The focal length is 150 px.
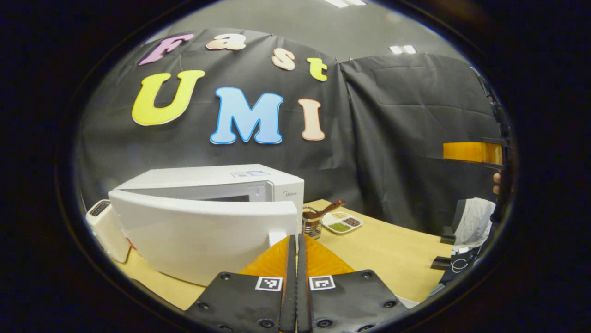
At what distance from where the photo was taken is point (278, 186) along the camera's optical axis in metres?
0.296

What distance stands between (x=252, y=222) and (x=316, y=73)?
3.841ft

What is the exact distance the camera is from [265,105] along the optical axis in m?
0.683

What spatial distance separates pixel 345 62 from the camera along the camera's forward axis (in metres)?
1.015

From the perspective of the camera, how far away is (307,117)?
33.55 inches

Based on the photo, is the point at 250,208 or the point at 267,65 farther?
the point at 267,65

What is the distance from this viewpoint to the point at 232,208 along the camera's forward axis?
132 millimetres

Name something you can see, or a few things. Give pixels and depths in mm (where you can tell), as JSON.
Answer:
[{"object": "white microwave", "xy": [258, 185], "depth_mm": 307}, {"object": "wooden table", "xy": [392, 249], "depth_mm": 352}, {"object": "white toaster", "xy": [104, 229]}, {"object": "metal utensil holder", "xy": [313, 222], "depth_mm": 449}, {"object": "food dish", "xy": [342, 222], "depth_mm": 575}]

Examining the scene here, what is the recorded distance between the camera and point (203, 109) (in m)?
0.497

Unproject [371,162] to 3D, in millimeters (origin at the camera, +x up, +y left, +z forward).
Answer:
(54, -524, 920)

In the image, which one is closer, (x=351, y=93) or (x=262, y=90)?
(x=262, y=90)

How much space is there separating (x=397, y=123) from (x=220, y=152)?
1105mm

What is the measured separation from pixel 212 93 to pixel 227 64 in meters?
0.218

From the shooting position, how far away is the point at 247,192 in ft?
0.970

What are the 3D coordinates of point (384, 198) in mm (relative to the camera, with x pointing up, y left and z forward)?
(-226, -605, 861)

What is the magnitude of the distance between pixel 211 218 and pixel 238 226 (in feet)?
0.095

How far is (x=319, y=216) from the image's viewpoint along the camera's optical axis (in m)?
0.452

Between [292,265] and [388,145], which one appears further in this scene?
[388,145]
